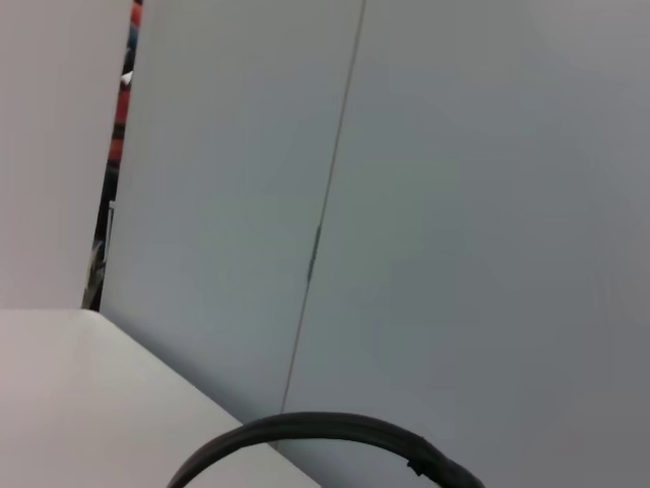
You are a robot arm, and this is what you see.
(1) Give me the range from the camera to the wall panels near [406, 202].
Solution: 49 centimeters.
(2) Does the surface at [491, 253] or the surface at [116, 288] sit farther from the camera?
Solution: The surface at [116, 288].
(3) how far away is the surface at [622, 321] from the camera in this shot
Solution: 37 centimeters.
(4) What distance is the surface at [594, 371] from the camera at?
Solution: 38 centimeters.
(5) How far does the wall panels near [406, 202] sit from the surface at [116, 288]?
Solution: 49 centimeters.
